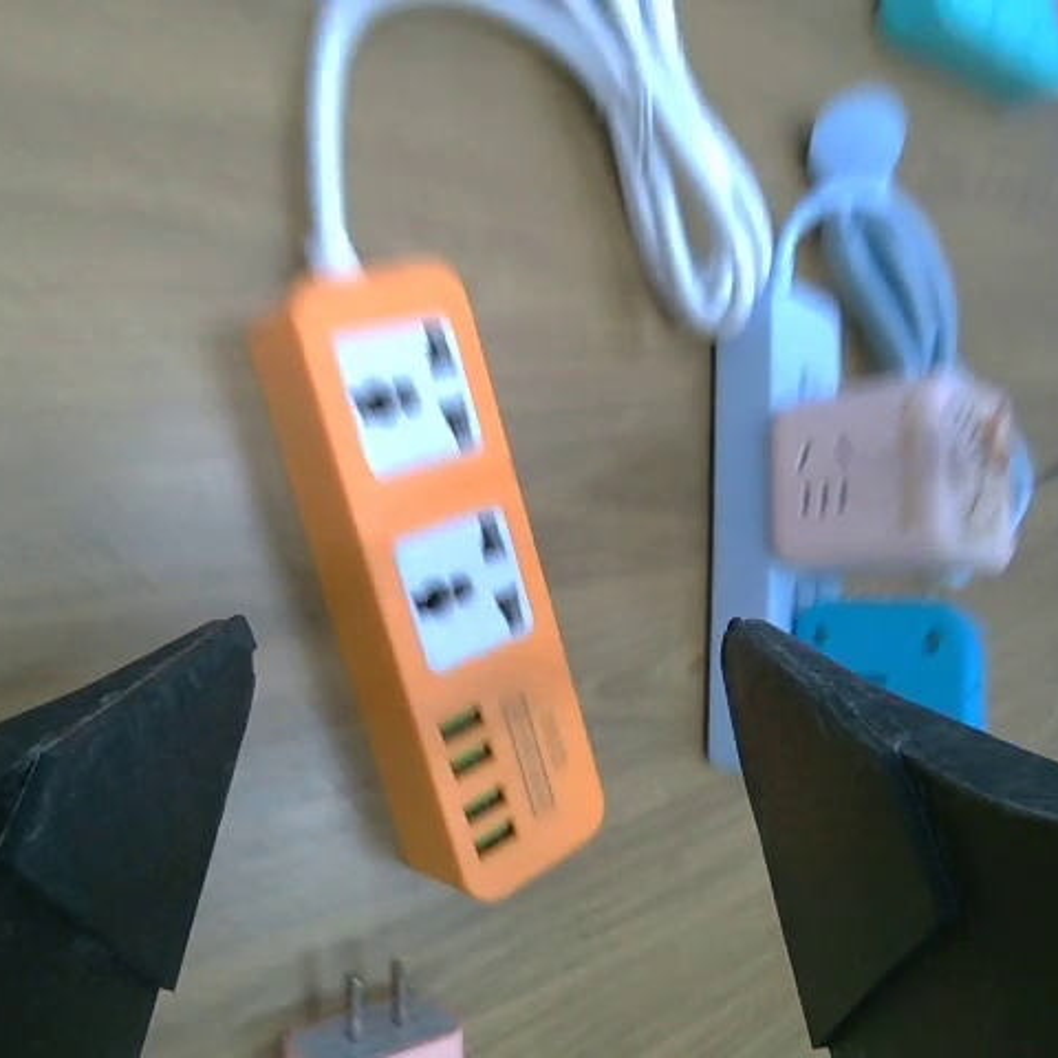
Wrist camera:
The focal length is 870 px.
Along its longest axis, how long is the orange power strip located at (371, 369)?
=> 15.6cm
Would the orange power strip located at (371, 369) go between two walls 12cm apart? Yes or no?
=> Yes
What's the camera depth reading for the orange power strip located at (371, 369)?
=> 20.5cm
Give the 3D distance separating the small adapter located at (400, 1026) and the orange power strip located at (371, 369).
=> 16.4cm
